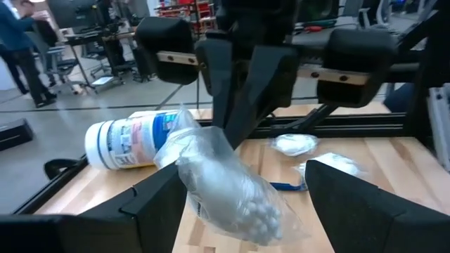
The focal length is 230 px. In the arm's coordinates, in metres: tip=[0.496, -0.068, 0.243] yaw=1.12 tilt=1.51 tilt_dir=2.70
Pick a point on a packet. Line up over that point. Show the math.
Packet: at (225, 178)
Going straight down, the gripper lands at: (248, 181)
Error right in the image ~ -0.011 m
Error up in the image ~ -0.004 m
Image right, in the arm's axes = (cos(yaw), sin(yaw)) = (cos(1.12), sin(1.12)) = (0.436, 0.900)
Image up, in the arm's axes = (-sin(yaw), cos(yaw)) = (-0.900, 0.436)
Move = error right * image right + error up * image up = -0.011 * (0.436, 0.900) + (-0.004) * (-0.900, 0.436) = (-0.001, -0.012) m
New position = tip + move = (0.496, -0.068) + (-0.001, -0.012) = (0.495, -0.080) m
Distance to move = sqrt((-0.001)**2 + (-0.012)**2) = 0.012 m
Lined up to begin with (within 0.02 m)? 0.012 < 0.02, so yes
